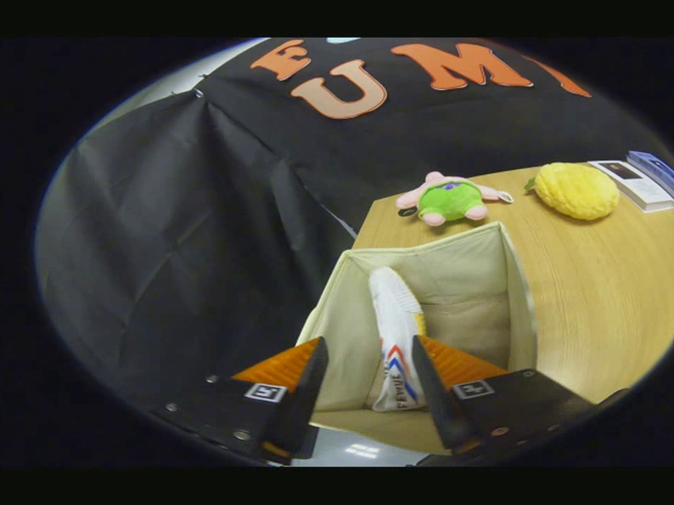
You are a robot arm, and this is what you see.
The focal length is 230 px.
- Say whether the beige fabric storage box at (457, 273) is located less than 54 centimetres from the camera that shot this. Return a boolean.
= True
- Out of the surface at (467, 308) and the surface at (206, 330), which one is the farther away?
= surface at (206, 330)
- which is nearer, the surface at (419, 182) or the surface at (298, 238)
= surface at (419, 182)
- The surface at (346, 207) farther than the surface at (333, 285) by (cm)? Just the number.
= 71.4
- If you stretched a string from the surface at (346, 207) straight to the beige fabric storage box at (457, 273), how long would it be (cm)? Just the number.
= 78.0
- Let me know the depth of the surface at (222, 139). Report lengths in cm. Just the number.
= 73.7
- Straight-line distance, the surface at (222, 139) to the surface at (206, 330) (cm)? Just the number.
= 81.4
